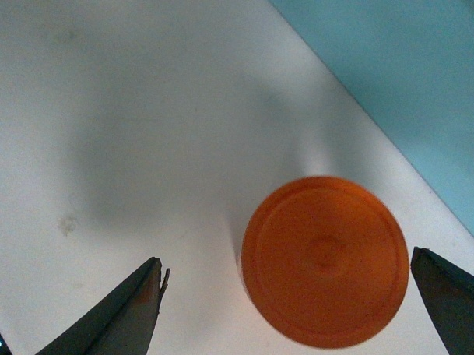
Compute the lateral displacement of the orange cylinder from the center of the fingertips.
Right by 0.5 in
